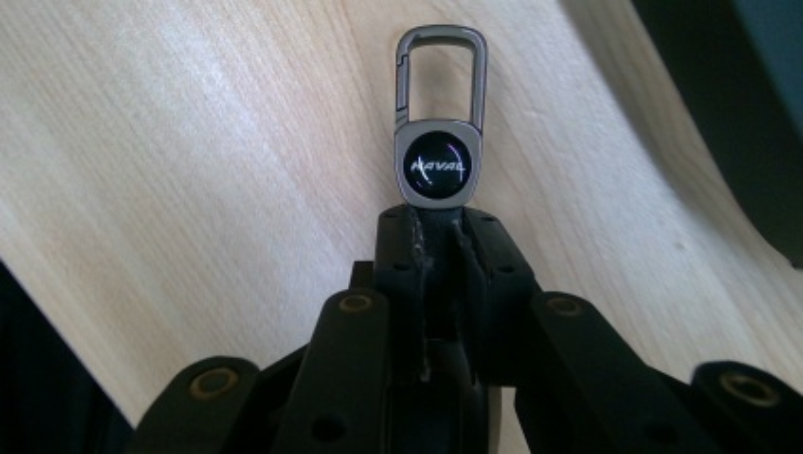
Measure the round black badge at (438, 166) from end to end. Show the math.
Real span: about 1.4 cm
Endpoints: (413, 141), (460, 188)
Apparent span = sqrt((460 - 413)^2 + (188 - 141)^2) = 66 px
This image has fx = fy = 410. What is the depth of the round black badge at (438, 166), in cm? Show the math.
Depth = focal length * real span / apparent span = 410 * 1.4 / 66 = 8.7 cm
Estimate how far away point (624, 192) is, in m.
0.12
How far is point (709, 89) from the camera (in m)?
0.10
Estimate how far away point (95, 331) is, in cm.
13.0
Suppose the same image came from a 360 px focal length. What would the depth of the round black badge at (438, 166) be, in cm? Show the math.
Depth = focal length * real span / apparent span = 360 * 1.4 / 66 = 7.6 cm
